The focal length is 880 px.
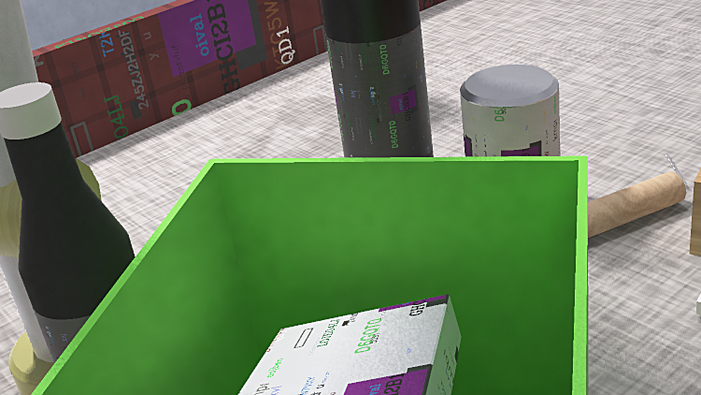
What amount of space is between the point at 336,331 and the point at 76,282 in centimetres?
13.7

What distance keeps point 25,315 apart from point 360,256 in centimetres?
22.2

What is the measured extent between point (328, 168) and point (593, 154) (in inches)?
15.27

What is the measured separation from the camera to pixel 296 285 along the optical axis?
0.509 meters

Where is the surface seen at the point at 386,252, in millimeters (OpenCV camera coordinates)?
(20, 30, 482)

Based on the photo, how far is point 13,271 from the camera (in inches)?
20.92

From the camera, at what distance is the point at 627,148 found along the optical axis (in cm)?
77.9

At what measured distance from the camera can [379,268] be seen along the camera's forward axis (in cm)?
48.8

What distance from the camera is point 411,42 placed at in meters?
0.678

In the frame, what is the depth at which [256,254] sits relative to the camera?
0.504m

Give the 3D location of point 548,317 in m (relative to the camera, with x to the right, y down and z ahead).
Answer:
(0.107, 0.065, 0.479)

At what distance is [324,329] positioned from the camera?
1.474 feet

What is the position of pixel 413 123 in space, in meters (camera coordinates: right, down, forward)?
(0.051, -0.060, 0.707)

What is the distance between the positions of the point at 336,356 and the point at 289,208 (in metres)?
0.102

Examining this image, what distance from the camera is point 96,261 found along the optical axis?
0.457m

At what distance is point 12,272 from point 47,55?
389mm

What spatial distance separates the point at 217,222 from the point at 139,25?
0.497 m

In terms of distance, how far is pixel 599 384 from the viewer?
53.4cm
